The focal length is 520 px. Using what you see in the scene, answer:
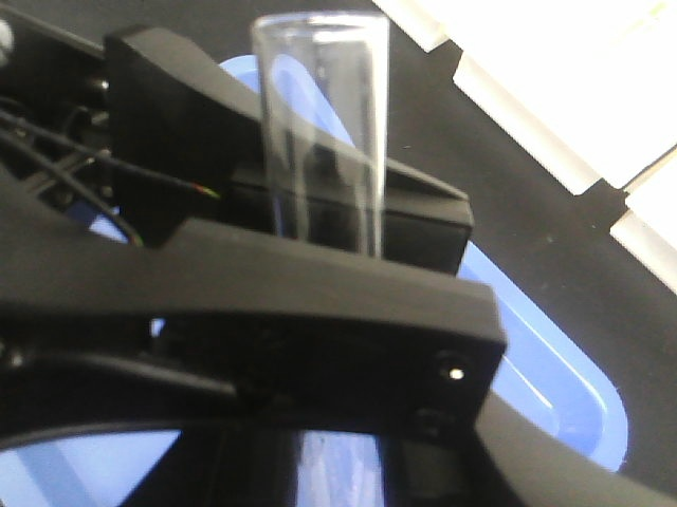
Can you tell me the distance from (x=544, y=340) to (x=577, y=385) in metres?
0.029

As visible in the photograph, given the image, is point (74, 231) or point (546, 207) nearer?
point (74, 231)

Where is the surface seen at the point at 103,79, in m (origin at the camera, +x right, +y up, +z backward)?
(-0.054, 0.037, -0.121)

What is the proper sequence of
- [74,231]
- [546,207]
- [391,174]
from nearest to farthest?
[74,231], [391,174], [546,207]

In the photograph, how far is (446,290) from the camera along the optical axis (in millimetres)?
69

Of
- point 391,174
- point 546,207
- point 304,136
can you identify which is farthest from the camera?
point 546,207

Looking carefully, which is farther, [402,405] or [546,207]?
[546,207]

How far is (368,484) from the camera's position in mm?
120

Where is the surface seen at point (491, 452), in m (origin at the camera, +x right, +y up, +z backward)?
(0.020, -0.027, -0.067)

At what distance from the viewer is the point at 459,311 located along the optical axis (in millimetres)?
66

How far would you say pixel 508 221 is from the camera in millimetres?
364

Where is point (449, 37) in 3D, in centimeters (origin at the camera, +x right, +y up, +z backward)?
(8.4, 15.1, -39.2)

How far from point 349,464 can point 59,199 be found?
86 mm

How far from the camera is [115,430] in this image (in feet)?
0.215

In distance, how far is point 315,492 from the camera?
11.7 centimetres

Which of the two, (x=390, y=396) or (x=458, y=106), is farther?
(x=458, y=106)

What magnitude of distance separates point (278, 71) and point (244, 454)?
0.060 m

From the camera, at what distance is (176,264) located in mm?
63

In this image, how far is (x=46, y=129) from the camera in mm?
118

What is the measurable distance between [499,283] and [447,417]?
10.01 inches

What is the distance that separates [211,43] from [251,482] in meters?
0.360

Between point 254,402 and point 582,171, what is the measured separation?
32.1 cm

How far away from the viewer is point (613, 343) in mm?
341
